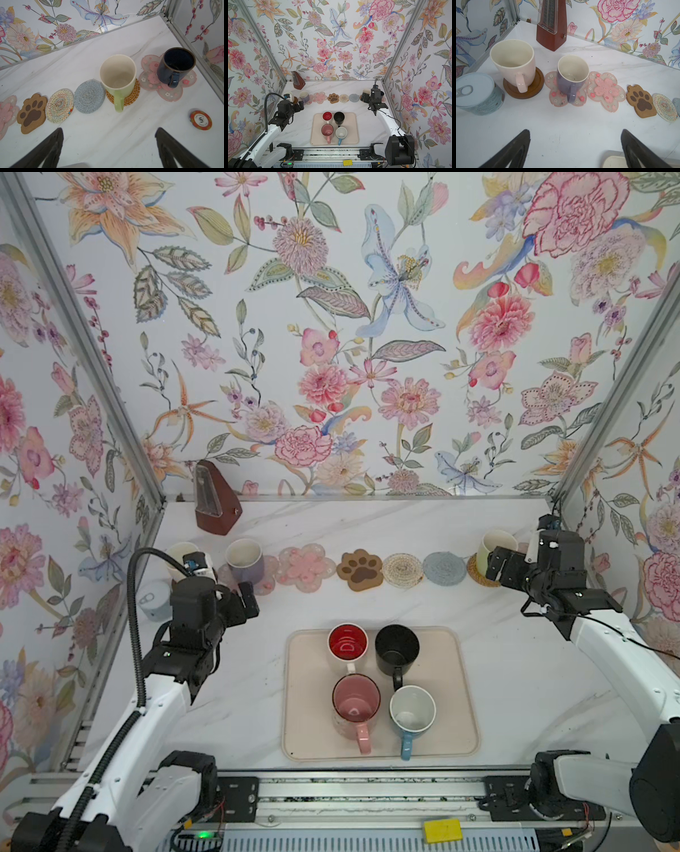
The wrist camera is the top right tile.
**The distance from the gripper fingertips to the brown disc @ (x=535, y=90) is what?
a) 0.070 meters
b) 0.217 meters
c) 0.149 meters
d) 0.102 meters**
b

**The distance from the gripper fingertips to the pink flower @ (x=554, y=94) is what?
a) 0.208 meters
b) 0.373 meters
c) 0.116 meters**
a

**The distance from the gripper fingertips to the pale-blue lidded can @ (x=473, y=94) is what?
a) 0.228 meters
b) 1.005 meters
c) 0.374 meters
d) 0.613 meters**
a

